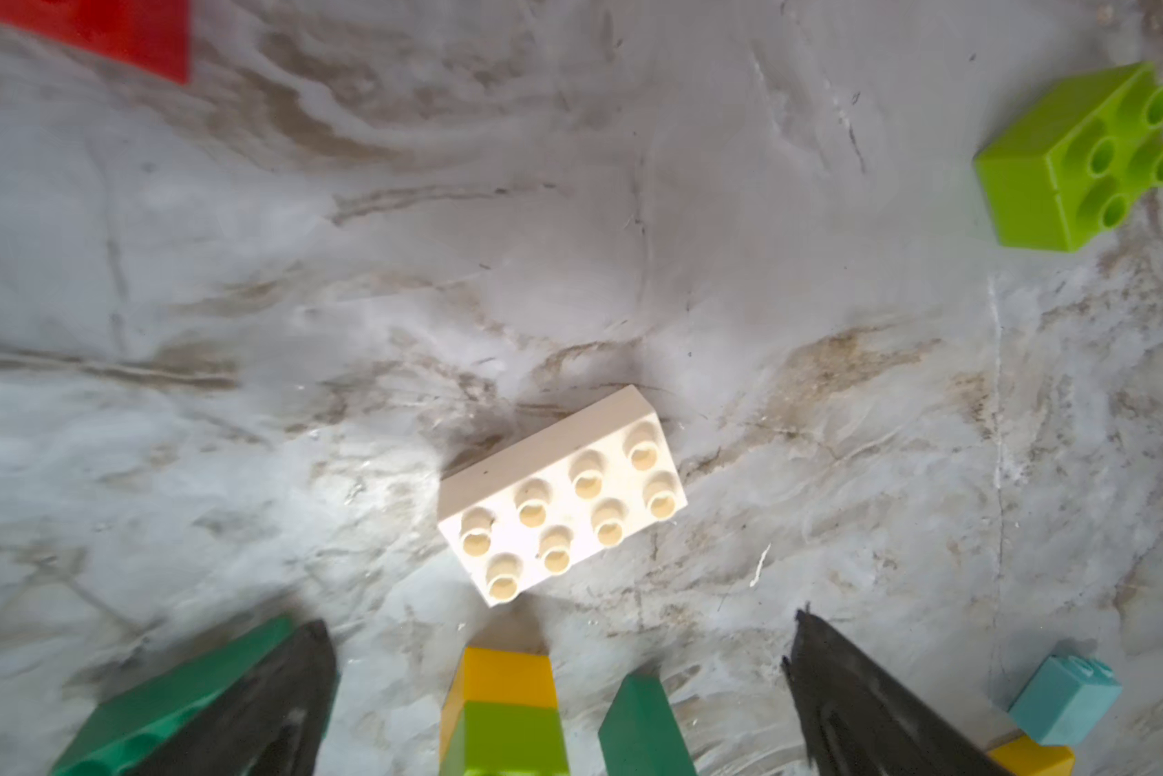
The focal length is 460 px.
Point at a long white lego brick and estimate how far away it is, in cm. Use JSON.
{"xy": [552, 502], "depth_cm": 12.4}
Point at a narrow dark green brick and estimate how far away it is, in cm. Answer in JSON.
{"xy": [644, 748], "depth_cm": 15.9}
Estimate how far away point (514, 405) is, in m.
0.14
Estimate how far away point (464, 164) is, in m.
0.11
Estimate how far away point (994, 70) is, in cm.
12.9
